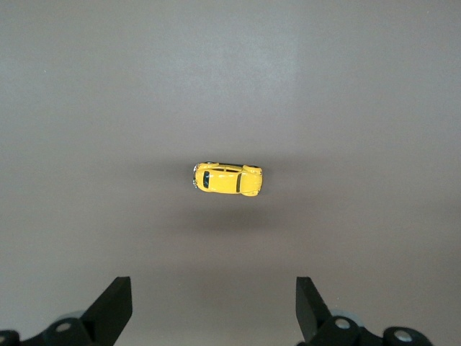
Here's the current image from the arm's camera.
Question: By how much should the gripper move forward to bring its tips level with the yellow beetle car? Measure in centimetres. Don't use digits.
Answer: Twenty-six centimetres.

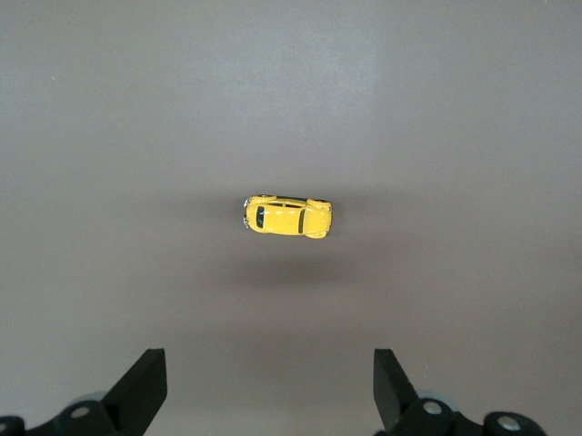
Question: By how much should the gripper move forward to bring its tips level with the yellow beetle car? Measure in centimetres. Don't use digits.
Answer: Twenty-six centimetres.

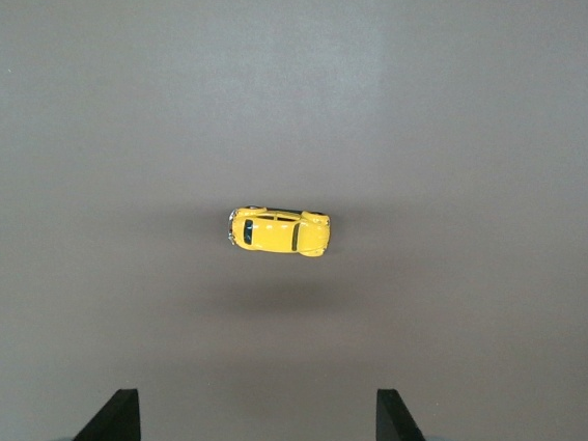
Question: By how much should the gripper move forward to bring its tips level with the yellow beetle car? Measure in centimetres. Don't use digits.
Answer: Twenty-six centimetres.

